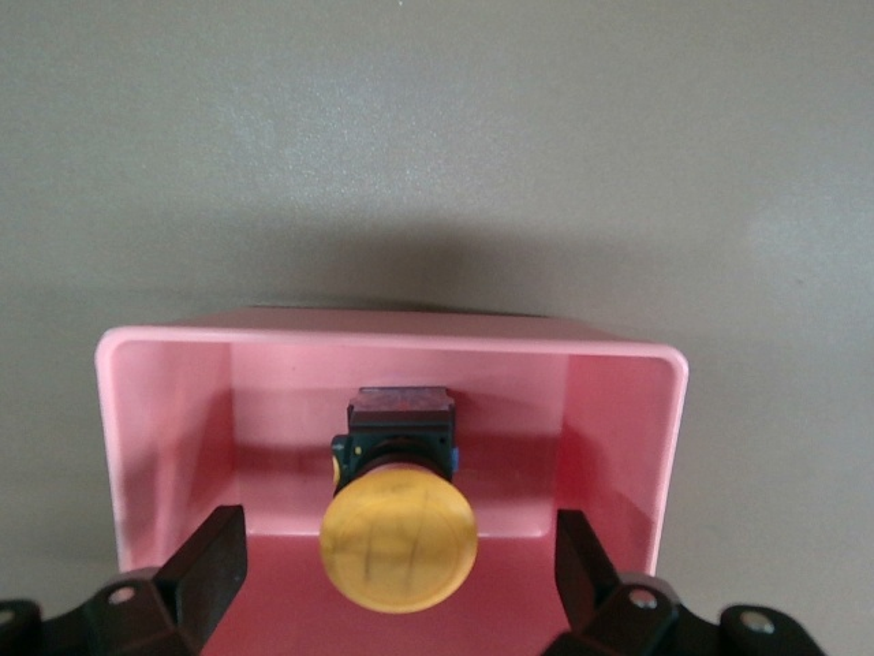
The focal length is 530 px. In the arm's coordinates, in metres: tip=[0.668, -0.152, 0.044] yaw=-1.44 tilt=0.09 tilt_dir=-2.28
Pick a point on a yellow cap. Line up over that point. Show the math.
Yellow cap: pixel (398, 551)
Going straight down, the gripper lands at: (405, 522)
Offset right in the picture ≈ -0.002 m
Offset up in the picture ≈ 0.014 m (as if seen from straight overhead; perspective puts the point's pixel below the landing spot)
Picture right, in the arm's axes = (cos(yaw), sin(yaw)) = (cos(-1.44), sin(-1.44)) = (0.130, -0.991)
Picture up, in the arm's axes = (-sin(yaw), cos(yaw)) = (0.991, 0.130)
Move = offset right * picture right + offset up * picture up = -0.002 * (0.130, -0.991) + 0.014 * (0.991, 0.130) = (0.014, 0.004) m
Target = tip + move = (0.668, -0.152) + (0.014, 0.004) = (0.682, -0.148) m
Length of the move = sqrt(0.014^2 + 0.004^2) = 0.015 m
Lined up before the move (within 0.02 m)? 0.015 < 0.02, so yes
